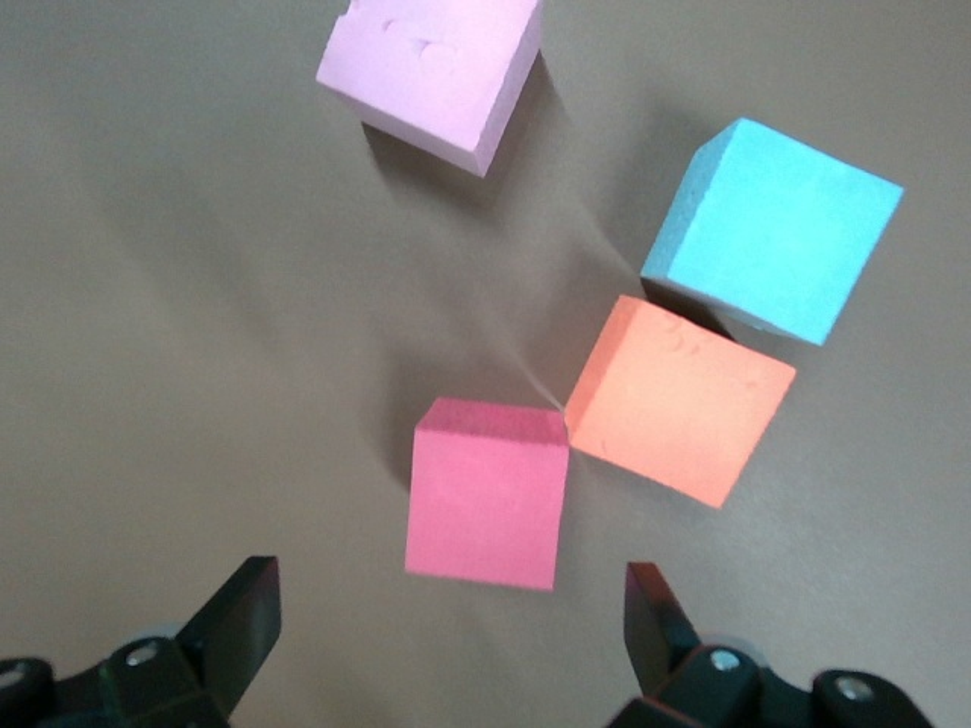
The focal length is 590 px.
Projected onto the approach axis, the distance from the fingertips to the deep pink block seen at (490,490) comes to 6cm.
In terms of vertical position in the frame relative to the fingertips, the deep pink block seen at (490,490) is further up.
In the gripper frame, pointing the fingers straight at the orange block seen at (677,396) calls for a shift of 8cm right and 5cm up.
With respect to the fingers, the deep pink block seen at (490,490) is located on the right.
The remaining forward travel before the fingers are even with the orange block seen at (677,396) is 5cm.
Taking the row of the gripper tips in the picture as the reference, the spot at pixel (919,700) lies below it.
